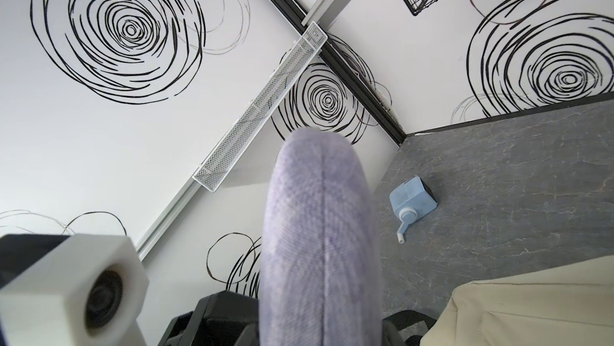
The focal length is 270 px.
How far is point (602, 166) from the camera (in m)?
0.37
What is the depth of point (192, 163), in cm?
63.5
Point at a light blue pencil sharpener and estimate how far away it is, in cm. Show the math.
Location: (413, 202)
Endpoints: (391, 193), (419, 218)
Apparent size = sqrt((419 - 391)^2 + (218 - 193)^2) = 38 px
Physical size ≈ 7.6 cm
Depth = focal length * physical size / apparent size = 270 * 7.6 / 38 = 54.0 cm
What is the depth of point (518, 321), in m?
0.30
